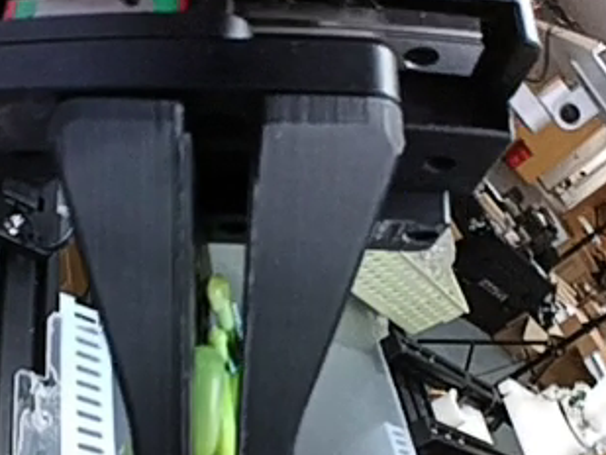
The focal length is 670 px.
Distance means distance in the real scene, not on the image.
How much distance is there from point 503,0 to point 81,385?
0.351m

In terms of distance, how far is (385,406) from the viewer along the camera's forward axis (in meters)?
0.675

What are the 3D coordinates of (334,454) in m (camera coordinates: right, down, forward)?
(0.029, 0.191, 0.549)

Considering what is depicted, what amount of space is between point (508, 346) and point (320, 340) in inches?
153.78

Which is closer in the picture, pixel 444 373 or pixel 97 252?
pixel 97 252

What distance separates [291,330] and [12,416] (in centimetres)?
29.4

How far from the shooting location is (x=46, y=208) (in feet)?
1.475

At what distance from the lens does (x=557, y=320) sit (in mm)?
3937

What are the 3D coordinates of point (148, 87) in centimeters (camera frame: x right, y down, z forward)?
(-2.2, -2.0, 9.2)

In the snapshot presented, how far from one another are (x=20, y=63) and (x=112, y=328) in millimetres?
42

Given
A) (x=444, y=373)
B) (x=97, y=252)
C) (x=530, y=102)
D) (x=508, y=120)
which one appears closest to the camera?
(x=97, y=252)

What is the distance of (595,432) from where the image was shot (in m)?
0.856

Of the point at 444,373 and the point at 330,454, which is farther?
the point at 444,373

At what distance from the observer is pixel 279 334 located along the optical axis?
9.3 centimetres

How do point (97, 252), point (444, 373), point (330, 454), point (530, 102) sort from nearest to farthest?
point (97, 252), point (330, 454), point (530, 102), point (444, 373)

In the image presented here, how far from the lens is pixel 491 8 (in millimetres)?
106

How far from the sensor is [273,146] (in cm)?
9.2

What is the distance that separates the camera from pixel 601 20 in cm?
494.7

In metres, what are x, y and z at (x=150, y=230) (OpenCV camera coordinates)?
(-0.021, 0.000, 0.091)

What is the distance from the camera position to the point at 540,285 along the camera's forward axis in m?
3.648

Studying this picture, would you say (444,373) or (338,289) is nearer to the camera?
(338,289)

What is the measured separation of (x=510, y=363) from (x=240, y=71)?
12.462 ft

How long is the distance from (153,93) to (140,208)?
17mm
